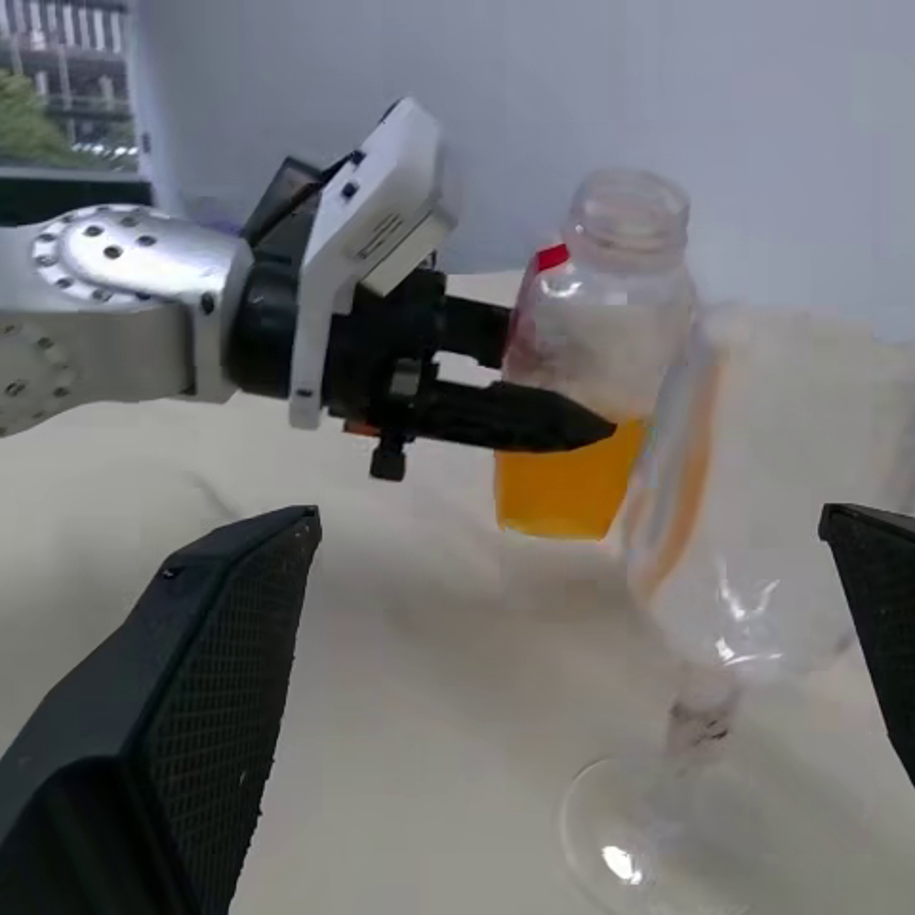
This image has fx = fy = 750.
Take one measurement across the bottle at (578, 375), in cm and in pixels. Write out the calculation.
Actual size ≈ 15.1 cm
Opposite edges: (521, 530), (653, 176)
Size in pixels = √((653 − 521)² + (530 − 176)²) = 378 px
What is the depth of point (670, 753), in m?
0.227
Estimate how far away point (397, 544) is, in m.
0.378
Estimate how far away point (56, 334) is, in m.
0.233
